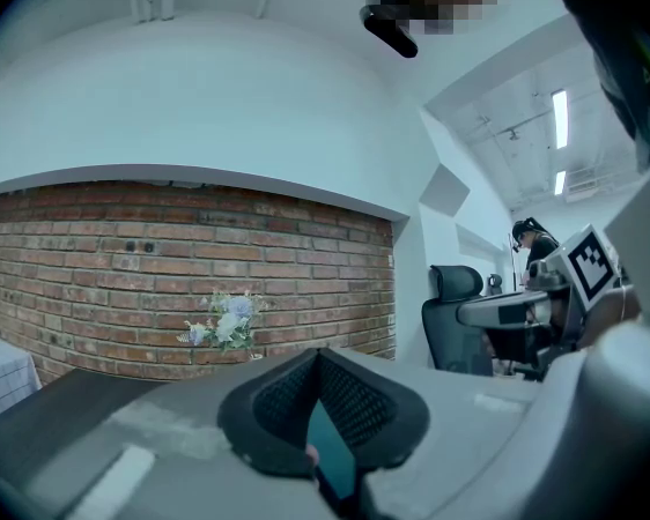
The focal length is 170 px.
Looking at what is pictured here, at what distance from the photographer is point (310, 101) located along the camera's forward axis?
2.029 ft

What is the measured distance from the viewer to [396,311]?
2.827 ft

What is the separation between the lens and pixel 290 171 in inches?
20.85

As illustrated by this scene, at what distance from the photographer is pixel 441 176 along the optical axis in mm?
710

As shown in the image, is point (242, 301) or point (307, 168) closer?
point (242, 301)

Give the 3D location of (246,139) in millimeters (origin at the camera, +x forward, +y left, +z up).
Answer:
(468, 248, 397)

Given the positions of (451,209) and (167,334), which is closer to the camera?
(167,334)

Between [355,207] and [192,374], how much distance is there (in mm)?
880

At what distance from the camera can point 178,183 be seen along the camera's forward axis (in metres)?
0.466

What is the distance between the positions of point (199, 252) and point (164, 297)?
0.185 m

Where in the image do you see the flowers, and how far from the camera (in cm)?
(224,320), 35.3 cm

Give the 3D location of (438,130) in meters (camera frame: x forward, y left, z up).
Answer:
(0.787, -0.675, 0.758)

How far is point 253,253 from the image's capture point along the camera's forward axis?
1.882 ft

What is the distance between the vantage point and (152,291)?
0.395 metres

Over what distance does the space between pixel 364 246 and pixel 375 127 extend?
661 mm

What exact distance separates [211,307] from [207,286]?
0.073 meters

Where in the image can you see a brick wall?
(111,270)

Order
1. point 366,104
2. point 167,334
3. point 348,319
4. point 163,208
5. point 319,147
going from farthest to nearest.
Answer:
point 366,104, point 348,319, point 319,147, point 163,208, point 167,334

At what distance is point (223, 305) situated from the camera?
41.2 centimetres
